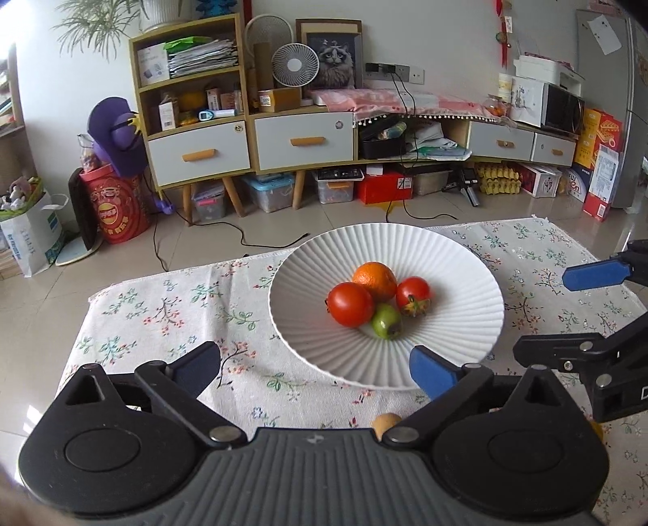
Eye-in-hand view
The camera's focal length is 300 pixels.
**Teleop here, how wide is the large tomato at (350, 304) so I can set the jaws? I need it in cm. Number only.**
3.7

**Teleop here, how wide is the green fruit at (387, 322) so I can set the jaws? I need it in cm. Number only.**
2.6

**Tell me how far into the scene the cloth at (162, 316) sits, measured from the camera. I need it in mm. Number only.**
303

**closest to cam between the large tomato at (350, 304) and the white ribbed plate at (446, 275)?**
large tomato

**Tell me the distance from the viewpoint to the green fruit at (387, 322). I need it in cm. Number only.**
24.5

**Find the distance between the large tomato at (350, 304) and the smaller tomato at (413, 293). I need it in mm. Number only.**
60

